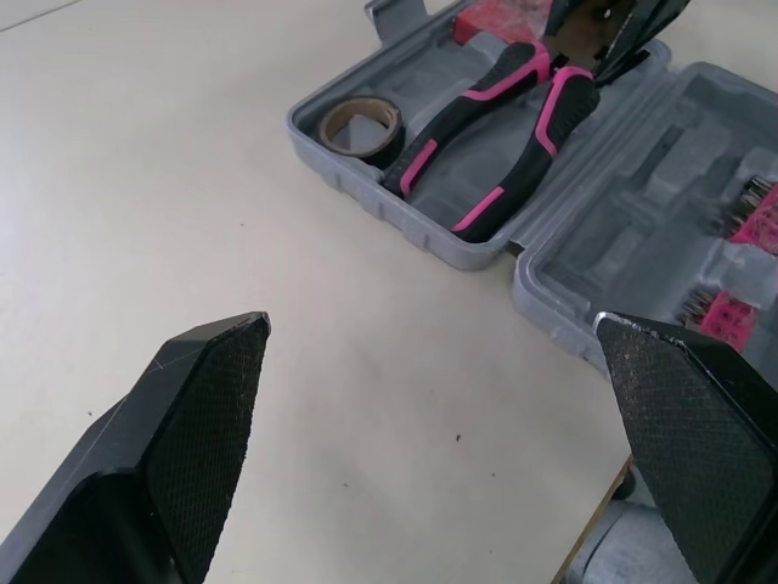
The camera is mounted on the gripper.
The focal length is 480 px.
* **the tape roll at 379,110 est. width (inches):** 1.6
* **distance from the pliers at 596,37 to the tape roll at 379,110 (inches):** 4.3
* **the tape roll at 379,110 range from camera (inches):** 9.3
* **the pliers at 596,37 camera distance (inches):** 8.9
